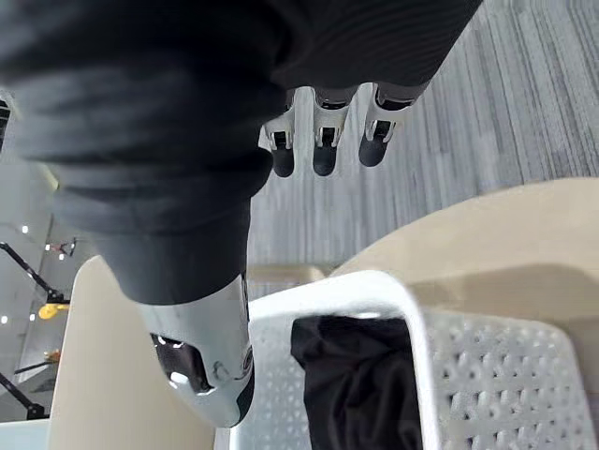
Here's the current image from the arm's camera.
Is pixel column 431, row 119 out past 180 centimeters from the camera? no
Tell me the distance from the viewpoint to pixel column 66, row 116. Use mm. 45
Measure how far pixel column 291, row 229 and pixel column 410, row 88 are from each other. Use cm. 127
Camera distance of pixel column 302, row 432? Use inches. 11
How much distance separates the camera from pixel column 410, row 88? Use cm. 11
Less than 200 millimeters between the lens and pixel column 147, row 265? yes
